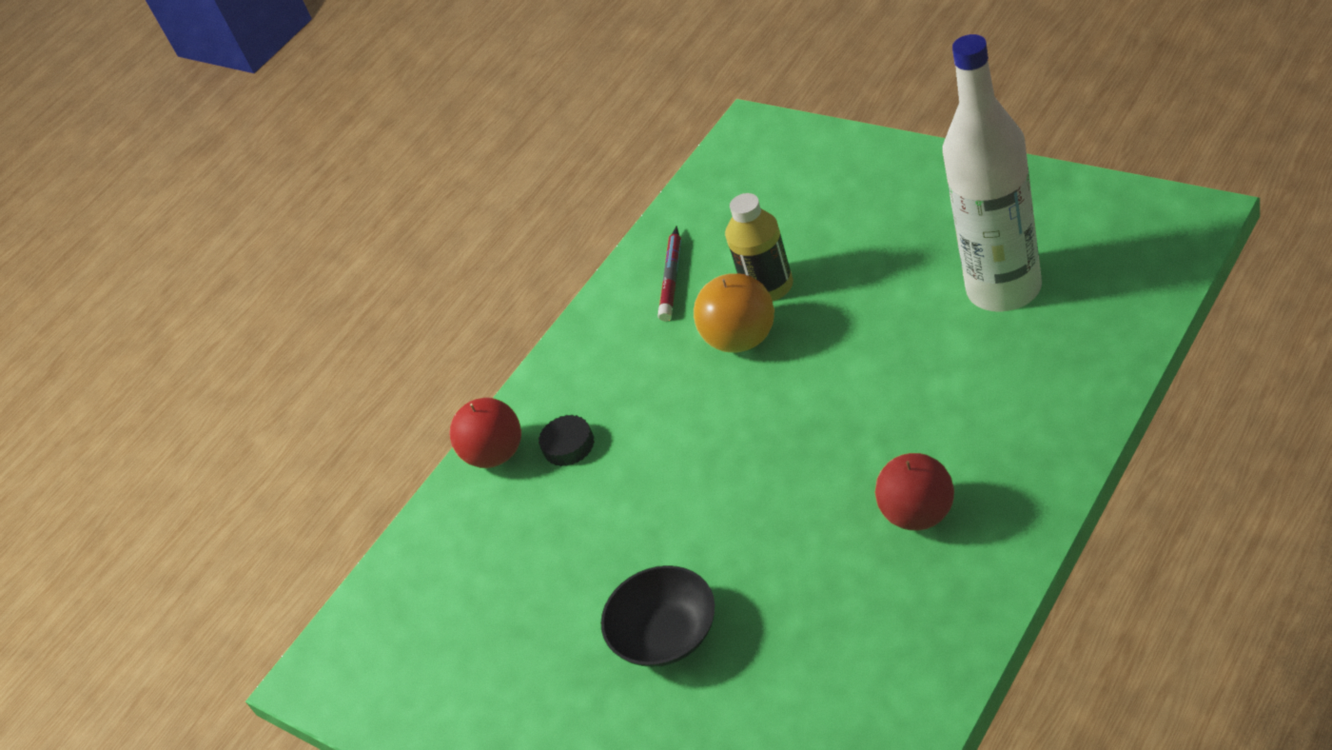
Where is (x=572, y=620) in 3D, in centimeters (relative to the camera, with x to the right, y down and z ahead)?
(-8.7, 22.7, 147.4)

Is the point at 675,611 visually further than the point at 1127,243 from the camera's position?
No

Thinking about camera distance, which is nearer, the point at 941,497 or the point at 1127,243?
the point at 941,497

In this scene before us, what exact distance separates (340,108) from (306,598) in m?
1.397

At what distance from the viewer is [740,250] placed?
1645mm

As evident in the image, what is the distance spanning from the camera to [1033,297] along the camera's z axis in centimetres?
159.9

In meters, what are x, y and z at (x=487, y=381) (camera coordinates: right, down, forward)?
(-0.325, 0.011, 2.899)

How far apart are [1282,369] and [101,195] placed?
8.422ft

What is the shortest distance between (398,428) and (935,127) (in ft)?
3.835

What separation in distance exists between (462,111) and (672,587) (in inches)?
88.05

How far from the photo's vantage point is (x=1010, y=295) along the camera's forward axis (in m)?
1.582

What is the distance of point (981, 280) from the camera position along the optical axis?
157.7 centimetres

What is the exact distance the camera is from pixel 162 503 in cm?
289.8

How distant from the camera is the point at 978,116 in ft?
4.751

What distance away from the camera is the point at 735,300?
160.2cm

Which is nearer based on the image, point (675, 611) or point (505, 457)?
point (675, 611)

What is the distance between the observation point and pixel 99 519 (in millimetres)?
2913
